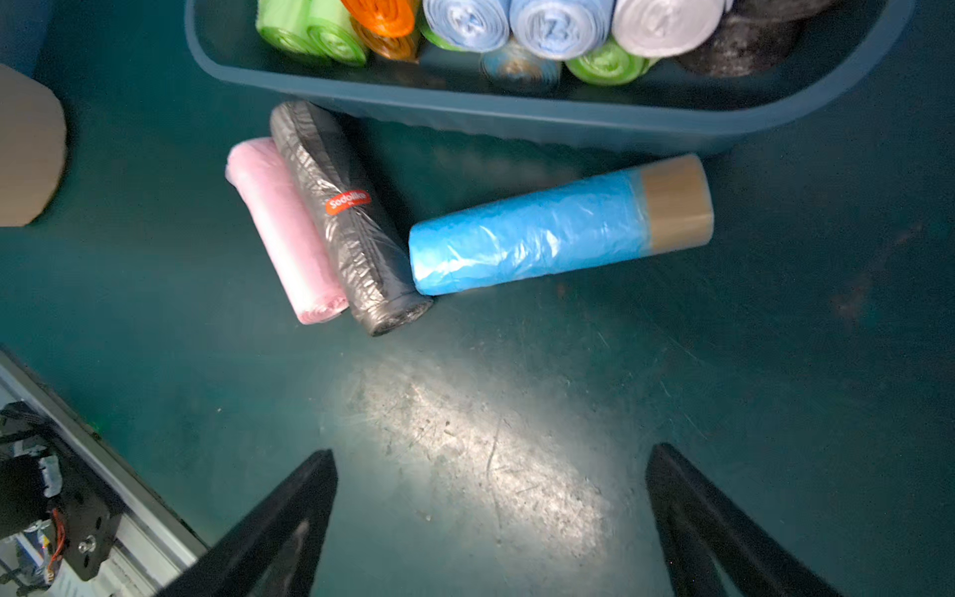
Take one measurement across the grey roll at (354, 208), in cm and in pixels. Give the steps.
True size ≈ 4.1 cm
Opposite edges: (318, 227), (377, 197)
Size in pixels = √((377 − 318)² + (227 − 197)²) = 66 px
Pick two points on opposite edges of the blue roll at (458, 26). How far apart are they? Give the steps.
True size ≈ 4.2 cm
Opposite edges: (429, 26), (509, 26)
Size in pixels = 509 − 429 = 80 px
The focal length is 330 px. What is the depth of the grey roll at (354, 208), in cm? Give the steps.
Distance = focal length × true size / size in pixels = 330 × 4.1 / 66 = 20.5 cm
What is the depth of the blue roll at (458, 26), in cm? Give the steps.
Distance = focal length × true size / size in pixels = 330 × 4.2 / 80 = 17.3 cm
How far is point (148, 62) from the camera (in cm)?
33.5
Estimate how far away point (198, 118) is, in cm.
30.8
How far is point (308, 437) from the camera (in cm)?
25.1
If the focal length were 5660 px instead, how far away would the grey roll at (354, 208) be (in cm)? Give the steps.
Distance = focal length × true size / size in pixels = 5660 × 4.1 / 66 = 351.6 cm
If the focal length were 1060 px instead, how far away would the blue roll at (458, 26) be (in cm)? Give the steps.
Distance = focal length × true size / size in pixels = 1060 × 4.2 / 80 = 55.6 cm
